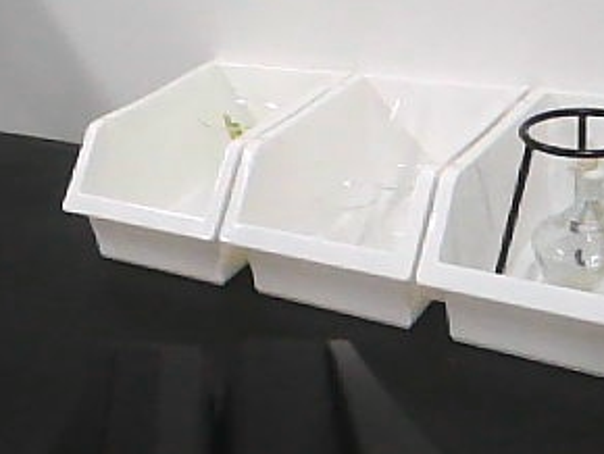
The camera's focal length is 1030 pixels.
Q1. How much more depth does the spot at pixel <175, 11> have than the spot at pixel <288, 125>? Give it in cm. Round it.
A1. 18 centimeters

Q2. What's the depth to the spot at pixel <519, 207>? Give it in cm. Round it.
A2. 72 centimeters

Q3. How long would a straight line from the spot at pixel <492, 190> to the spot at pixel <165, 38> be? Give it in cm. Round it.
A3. 42 centimeters

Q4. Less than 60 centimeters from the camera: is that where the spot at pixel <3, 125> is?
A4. No

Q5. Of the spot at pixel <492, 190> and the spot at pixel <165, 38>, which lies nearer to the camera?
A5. The spot at pixel <492, 190>

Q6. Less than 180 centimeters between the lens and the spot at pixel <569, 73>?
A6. Yes

